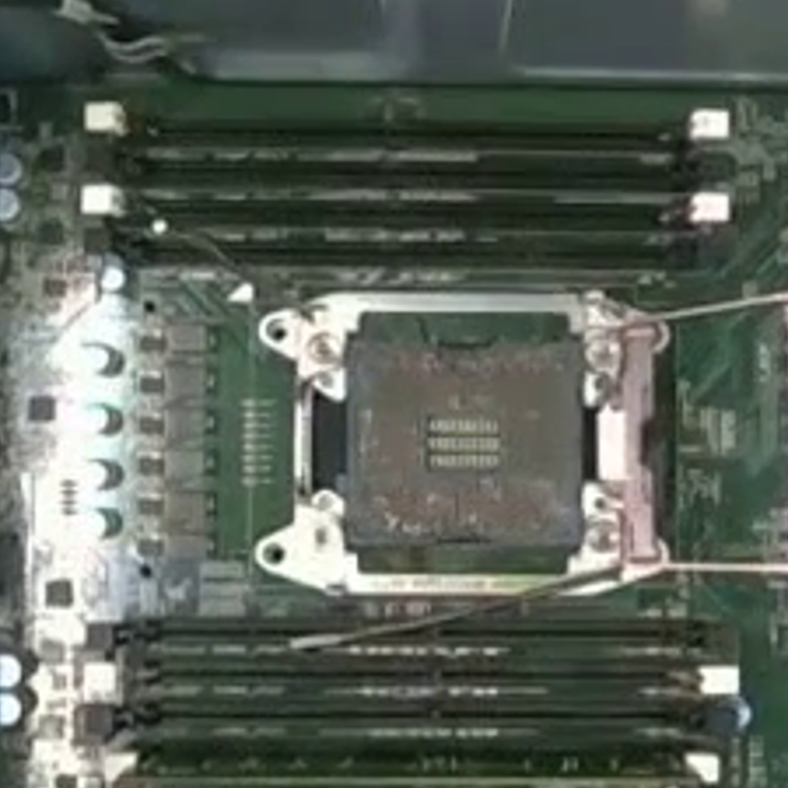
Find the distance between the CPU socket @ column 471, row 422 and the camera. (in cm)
about 35.0 cm
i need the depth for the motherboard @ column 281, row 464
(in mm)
about 350 mm
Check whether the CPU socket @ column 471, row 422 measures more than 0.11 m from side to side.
no
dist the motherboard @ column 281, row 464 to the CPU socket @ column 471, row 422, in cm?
about 4.9 cm
